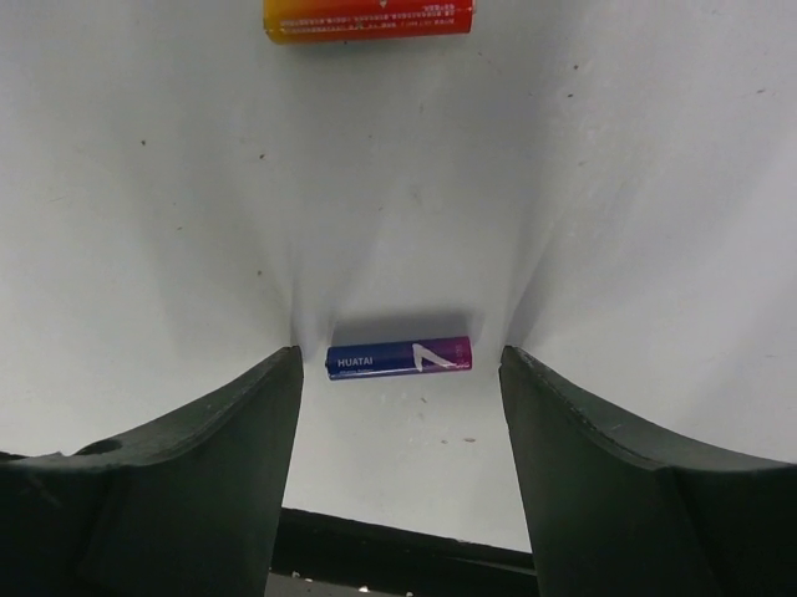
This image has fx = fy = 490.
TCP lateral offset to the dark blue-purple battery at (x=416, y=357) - Right by 0.5 centimetres.
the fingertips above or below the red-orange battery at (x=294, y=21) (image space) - Below.
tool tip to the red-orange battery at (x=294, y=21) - 9.2 centimetres.
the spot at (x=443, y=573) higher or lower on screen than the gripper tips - Lower.
